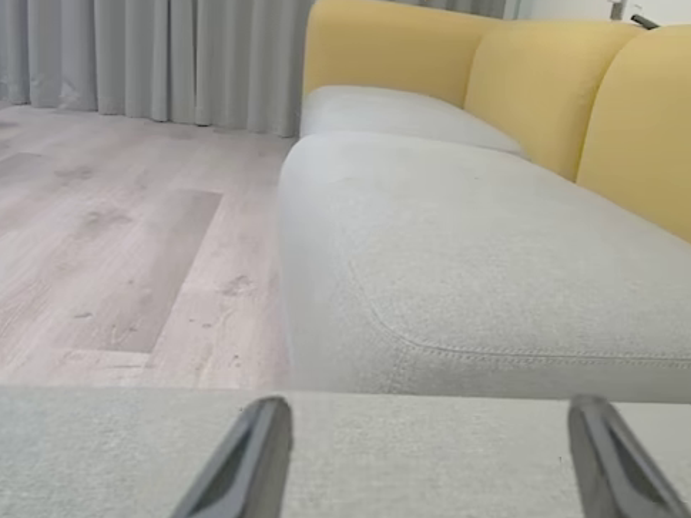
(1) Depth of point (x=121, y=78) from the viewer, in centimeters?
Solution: 352.8
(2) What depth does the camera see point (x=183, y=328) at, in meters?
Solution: 1.336
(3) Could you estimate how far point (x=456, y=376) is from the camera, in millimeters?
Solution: 572
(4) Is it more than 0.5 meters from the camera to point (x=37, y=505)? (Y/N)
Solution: N
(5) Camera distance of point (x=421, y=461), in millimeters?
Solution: 324
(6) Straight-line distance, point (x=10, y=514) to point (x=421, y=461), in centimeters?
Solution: 17.4
